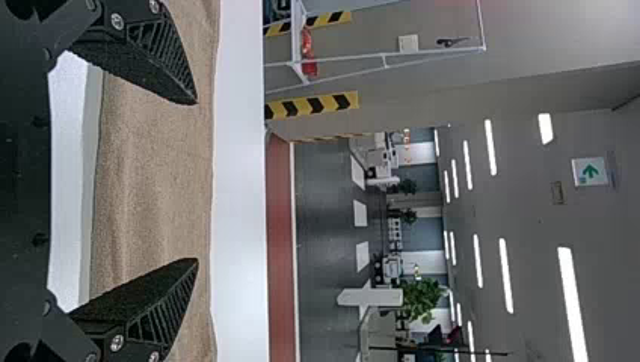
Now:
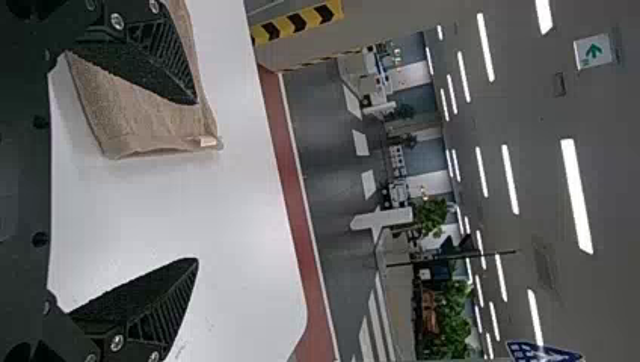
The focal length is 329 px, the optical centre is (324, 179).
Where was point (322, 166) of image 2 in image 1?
[317, 235]
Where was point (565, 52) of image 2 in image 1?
[563, 165]
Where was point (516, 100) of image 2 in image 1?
[517, 198]
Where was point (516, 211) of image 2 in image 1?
[511, 311]
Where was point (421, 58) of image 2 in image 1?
[429, 138]
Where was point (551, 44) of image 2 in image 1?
[551, 155]
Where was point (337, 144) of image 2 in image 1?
[336, 213]
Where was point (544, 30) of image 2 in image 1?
[544, 141]
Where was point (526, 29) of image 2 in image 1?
[528, 136]
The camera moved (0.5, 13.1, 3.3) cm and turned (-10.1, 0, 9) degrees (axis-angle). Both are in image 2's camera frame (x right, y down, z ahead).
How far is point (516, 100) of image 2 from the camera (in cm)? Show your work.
In image 1: (517, 198)
Lens distortion: small
Corrected for the turn = (517, 198) rotated by (10.1, 0, -9) degrees = (516, 109)
Disparity in y = 109 − 100 = 9 px, too small to triangulate
Depth by eye ≈ 471.6 cm
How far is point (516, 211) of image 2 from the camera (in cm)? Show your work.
In image 1: (511, 311)
Lens distortion: small
Corrected for the turn = (511, 311) rotated by (10.1, 0, -9) degrees = (516, 219)
Disparity in y = 219 − 211 = 8 px, too small to triangulate
Depth by eye ≈ 556.0 cm
